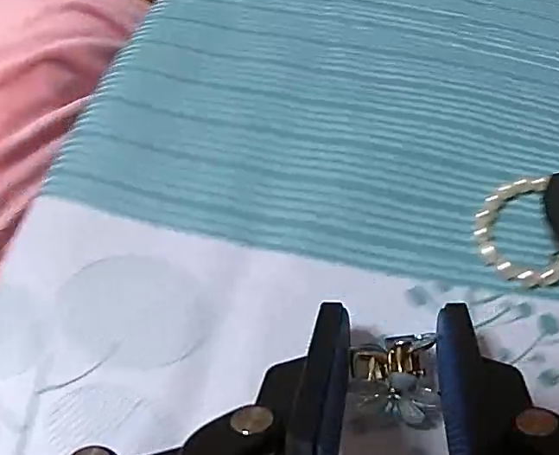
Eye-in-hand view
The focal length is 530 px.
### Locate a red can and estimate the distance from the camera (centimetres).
I'd need a view that shows the red can, and this one doesn't.

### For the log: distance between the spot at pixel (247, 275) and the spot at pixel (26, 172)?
Straight line: 28.7 centimeters.

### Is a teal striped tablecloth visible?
yes

